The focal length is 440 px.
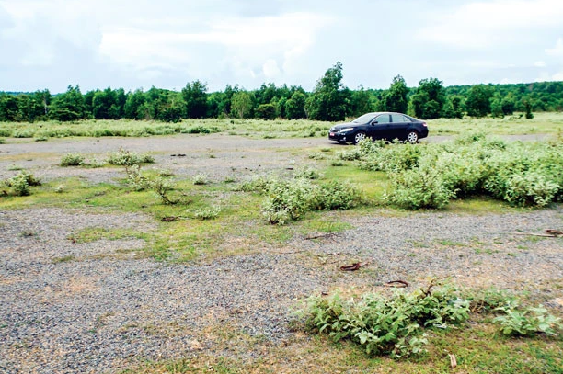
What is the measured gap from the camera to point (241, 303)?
4.64 m

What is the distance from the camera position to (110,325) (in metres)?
4.19

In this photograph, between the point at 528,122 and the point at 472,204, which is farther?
the point at 528,122

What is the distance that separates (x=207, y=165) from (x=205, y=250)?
30.1ft

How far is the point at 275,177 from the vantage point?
36.3ft

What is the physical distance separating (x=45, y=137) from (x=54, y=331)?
27.9 m

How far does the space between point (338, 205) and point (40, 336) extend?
20.4ft

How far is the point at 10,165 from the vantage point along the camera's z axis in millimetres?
15226

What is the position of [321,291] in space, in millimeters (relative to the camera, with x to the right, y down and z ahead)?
(448, 1173, 4895)

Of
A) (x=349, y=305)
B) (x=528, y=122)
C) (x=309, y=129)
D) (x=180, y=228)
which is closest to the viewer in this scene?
(x=349, y=305)

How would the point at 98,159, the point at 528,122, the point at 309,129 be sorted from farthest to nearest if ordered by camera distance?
the point at 528,122, the point at 309,129, the point at 98,159

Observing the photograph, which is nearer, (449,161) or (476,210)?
(476,210)

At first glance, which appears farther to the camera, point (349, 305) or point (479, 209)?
point (479, 209)

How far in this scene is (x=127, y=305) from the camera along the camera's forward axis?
463cm

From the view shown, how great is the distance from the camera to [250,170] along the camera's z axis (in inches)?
556

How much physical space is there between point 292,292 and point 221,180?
7803mm

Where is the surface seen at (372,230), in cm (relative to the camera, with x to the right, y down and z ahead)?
(154, 73, 742)

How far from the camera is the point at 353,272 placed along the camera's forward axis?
5.48 m

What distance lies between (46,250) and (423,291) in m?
5.33

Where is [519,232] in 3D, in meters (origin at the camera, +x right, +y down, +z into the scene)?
(3.94, 0.76, 7.23)

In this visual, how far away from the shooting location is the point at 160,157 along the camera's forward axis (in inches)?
701

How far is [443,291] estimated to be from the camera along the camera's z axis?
4.40 m

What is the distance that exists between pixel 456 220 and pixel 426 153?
5.61m
